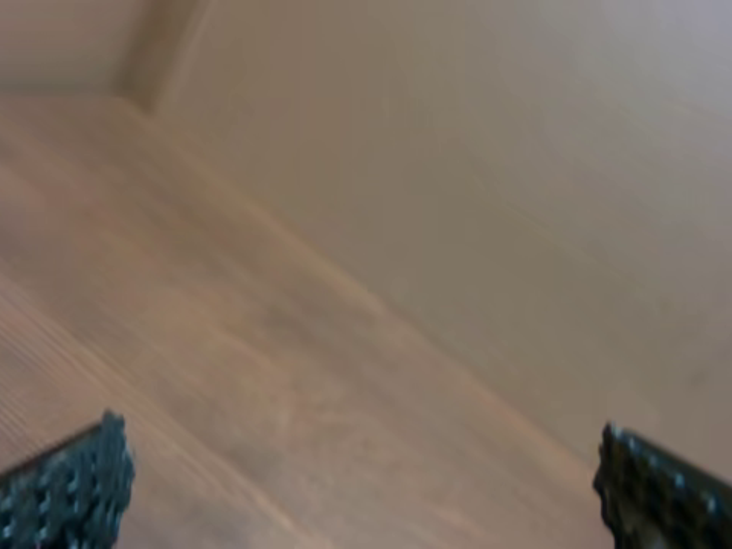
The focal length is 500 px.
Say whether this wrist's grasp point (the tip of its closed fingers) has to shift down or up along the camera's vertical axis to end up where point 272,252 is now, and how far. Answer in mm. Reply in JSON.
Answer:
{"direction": "up", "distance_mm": 62}

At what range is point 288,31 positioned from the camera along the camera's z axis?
64.3 centimetres

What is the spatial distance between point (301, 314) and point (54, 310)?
250mm

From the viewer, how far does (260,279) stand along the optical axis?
0.579 meters

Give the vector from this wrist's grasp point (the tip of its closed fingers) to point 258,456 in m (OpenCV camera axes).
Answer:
(-0.086, 0.112, 0.301)

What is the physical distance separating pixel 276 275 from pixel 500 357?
0.329 metres

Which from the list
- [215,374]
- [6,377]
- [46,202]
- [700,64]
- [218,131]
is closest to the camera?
[6,377]

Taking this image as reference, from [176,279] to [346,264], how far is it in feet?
0.892

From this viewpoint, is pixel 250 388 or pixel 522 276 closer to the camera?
pixel 250 388

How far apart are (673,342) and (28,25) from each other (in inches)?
34.09

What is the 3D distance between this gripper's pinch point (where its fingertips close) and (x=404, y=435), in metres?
0.444

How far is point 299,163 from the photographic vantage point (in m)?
0.691

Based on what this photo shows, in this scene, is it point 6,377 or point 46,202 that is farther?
point 46,202

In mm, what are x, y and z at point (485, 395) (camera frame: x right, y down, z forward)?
(162, 164, 668)

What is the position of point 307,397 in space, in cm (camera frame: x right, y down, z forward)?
(-5.7, 11.8, 47.9)

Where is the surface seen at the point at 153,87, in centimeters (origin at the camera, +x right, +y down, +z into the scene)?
(-31.2, -27.4, 72.4)

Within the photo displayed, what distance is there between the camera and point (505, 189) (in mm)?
621

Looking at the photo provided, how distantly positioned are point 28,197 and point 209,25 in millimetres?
353

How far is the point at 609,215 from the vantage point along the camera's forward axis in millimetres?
596

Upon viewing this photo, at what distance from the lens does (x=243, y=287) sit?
0.550 m

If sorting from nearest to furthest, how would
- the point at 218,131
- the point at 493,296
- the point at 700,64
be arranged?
the point at 700,64
the point at 493,296
the point at 218,131

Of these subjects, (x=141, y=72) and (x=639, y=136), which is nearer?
(x=639, y=136)

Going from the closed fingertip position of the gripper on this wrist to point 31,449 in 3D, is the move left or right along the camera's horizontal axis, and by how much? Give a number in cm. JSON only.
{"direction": "left", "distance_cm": 20.8}

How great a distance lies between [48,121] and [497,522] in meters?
0.666

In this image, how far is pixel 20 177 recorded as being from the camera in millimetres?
482

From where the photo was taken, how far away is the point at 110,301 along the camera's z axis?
0.431 metres

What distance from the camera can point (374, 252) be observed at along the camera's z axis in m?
0.697
